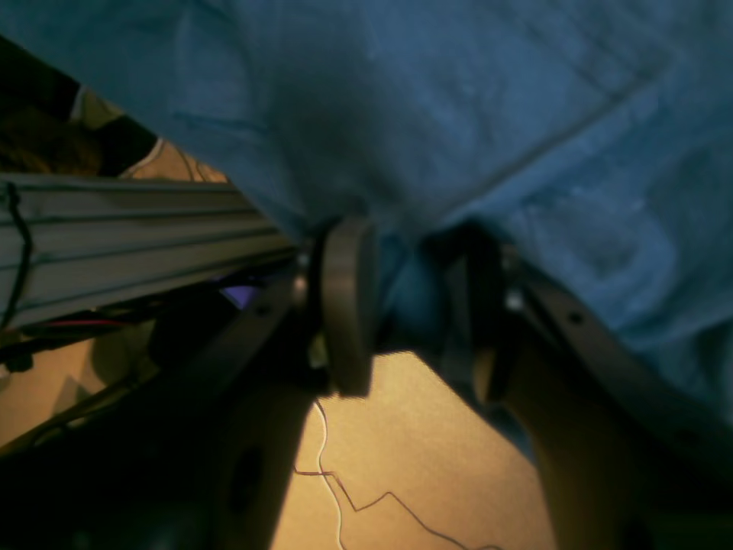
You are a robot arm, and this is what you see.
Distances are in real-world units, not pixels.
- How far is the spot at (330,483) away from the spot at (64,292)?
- 102.6 cm
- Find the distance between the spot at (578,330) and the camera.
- 7.0 cm
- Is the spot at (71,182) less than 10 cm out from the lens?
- no
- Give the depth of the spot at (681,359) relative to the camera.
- 10.5 cm
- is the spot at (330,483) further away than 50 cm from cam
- yes
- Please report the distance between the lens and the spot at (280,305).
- 8.6 cm
